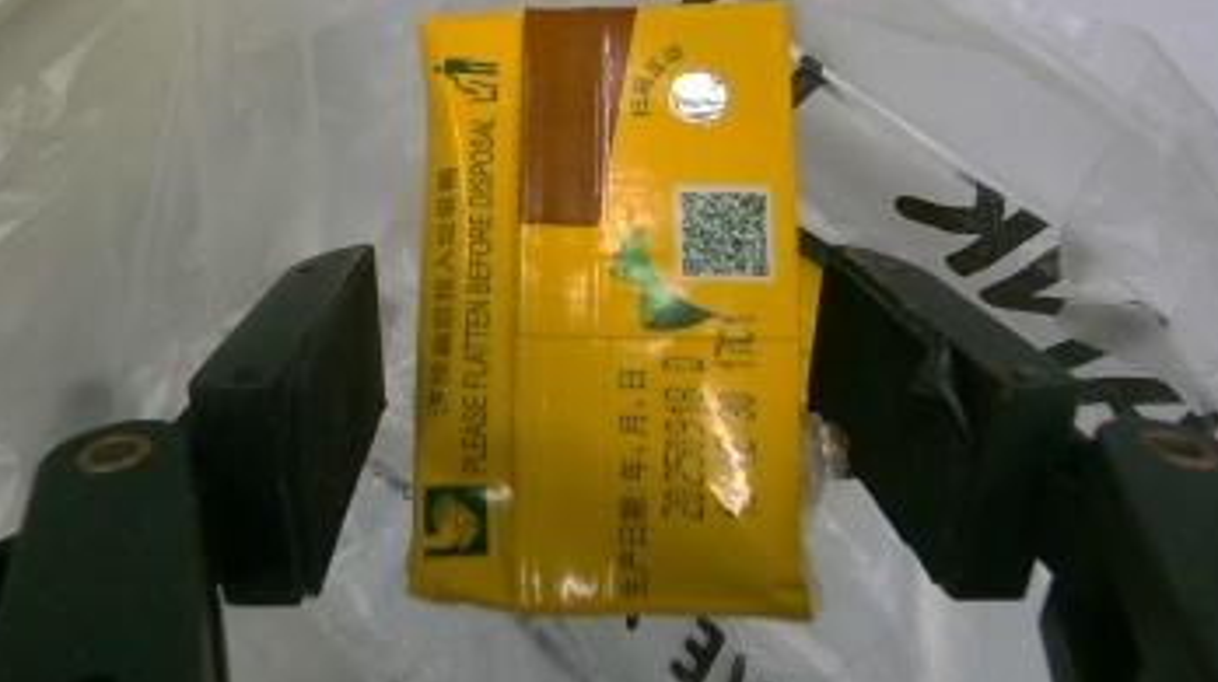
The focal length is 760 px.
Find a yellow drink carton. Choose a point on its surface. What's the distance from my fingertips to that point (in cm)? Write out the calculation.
Where the fingertips would meet: at (615, 320), depth ≈ 11.2 cm
Yellow drink carton: at (610, 208), depth ≈ 7.8 cm
Forward = object depth − fingertip depth = 7.8 − 11.2 = -3.4 cm
Right of the fingertips ≈ -0.3 cm
Down from the fingertips ≈ -1.3 cm
Straight-line distance = √(forward² + right² + down²) = √((-3.4)² + (-0.3)² + (-1.3)²) = 3.7 cm
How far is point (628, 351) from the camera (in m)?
0.075
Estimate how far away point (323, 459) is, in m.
0.078
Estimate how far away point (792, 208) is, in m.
0.078
